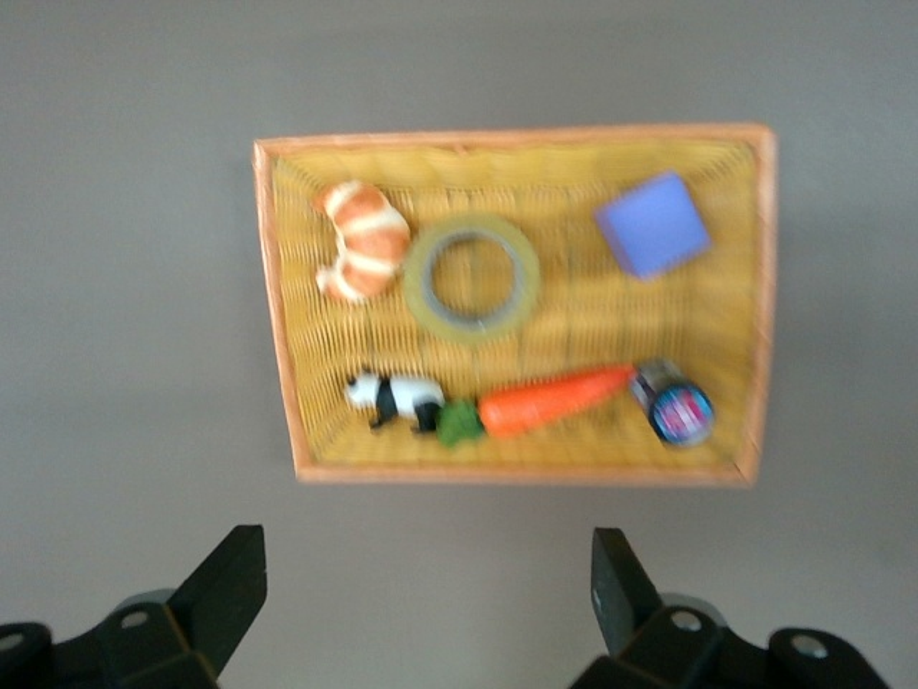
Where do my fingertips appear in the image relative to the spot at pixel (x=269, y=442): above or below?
Below
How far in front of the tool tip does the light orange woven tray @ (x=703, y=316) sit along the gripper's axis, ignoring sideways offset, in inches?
About 12.8 in
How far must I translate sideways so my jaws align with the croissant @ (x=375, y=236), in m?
0.062 m to the left
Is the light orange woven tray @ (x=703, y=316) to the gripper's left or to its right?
Right
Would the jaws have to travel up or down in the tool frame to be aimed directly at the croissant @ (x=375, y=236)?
Up
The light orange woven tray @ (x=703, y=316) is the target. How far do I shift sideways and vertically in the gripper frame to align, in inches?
8.6 in to the right / 2.5 in up
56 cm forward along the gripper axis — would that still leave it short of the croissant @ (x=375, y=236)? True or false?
False
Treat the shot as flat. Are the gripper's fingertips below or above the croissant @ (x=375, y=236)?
Below
